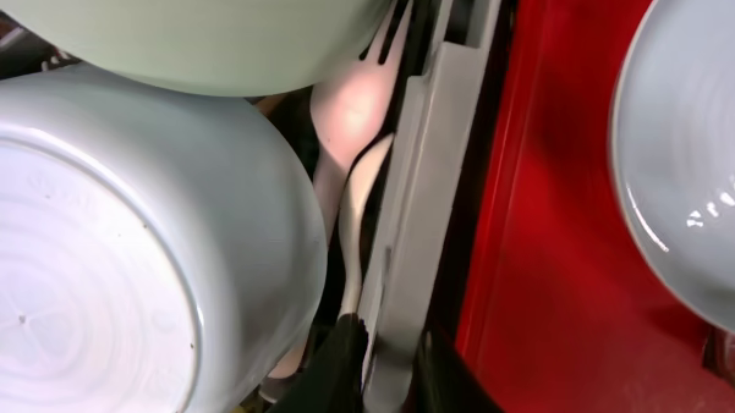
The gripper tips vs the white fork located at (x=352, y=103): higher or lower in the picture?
Lower.
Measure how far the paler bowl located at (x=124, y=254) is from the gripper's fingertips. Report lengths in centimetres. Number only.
6
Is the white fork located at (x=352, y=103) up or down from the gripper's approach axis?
up
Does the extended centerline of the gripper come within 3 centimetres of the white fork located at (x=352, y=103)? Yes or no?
No.
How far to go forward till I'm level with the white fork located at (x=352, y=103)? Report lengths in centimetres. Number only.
7
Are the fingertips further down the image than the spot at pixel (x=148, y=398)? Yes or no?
No.
